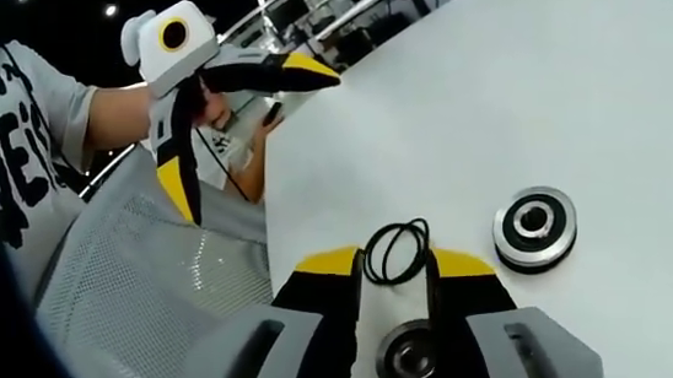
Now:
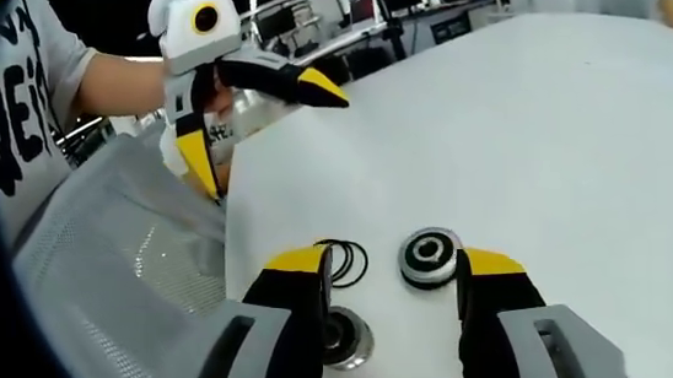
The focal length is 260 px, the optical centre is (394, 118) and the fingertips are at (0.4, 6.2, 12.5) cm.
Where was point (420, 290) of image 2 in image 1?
[524, 275]
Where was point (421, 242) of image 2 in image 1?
[523, 210]
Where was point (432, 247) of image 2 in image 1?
[540, 215]
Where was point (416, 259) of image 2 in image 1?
[519, 235]
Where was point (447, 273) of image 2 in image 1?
[562, 248]
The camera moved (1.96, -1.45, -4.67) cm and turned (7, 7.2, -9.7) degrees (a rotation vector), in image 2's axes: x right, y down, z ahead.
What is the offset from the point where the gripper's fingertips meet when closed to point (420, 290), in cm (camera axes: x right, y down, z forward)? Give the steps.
Match in image 1: (524, 275)
Lens distortion: too large to triangulate
Depth ≈ 13.9 cm
Right of the camera ≈ 1.6 cm
Down from the camera ≈ 11.0 cm
Offset = (right, down, depth) − fingertips = (1.6, 11.0, 13.9) − (0.4, 6.2, 12.5) = (1.2, 4.8, 1.4) cm
If I closed now, would that point be between the fingertips? no
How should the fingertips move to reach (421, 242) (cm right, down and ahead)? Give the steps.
Match in image 1: (523, 210)
Lens distortion: too large to triangulate
Depth ≈ 15.3 cm
Right of the camera ≈ 1.7 cm
Down from the camera ≈ 8.0 cm
Offset = (right, down, depth) − fingertips = (1.7, 8.0, 15.3) − (0.4, 6.2, 12.5) = (1.3, 1.8, 2.8) cm
If I closed now, would that point be between the fingertips? no
